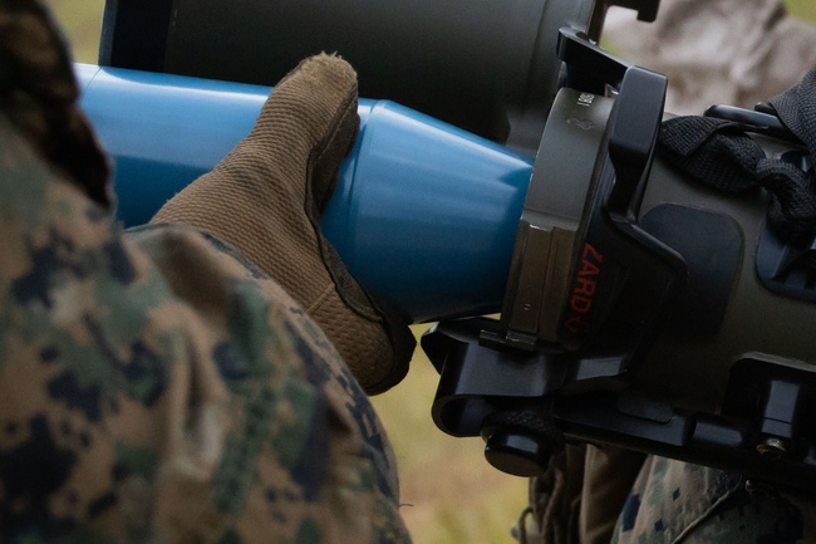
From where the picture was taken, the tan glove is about 763 mm away.
